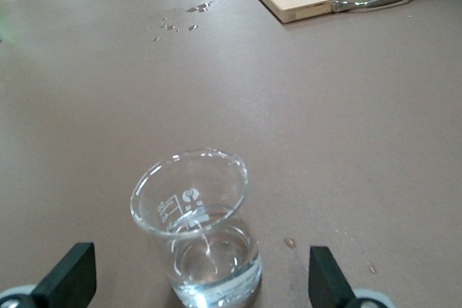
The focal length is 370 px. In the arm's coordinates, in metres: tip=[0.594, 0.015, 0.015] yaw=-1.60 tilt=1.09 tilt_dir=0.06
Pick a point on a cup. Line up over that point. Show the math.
Cup: pixel (186, 202)
Going straight down, the gripper lands at: (213, 273)
Gap right in the image ≈ -0.014 m
Gap up in the image ≈ 0.039 m
Image right, in the arm's axes = (cos(yaw), sin(yaw)) = (cos(-1.60), sin(-1.60)) = (-0.029, -1.000)
Image up, in the arm's axes = (-sin(yaw), cos(yaw)) = (1.000, -0.029)
Move = gap right · image right + gap up · image up = -0.014 · (-0.029, -1.000) + 0.039 · (1.000, -0.029) = (0.039, 0.013) m
New position = tip + move = (0.594, 0.015) + (0.039, 0.013) = (0.633, 0.028) m
Length of the move = √(0.039² + 0.013²) = 0.041 m
Lined up to begin with (within 0.02 m)? 0.041 ≥ 0.02, so no
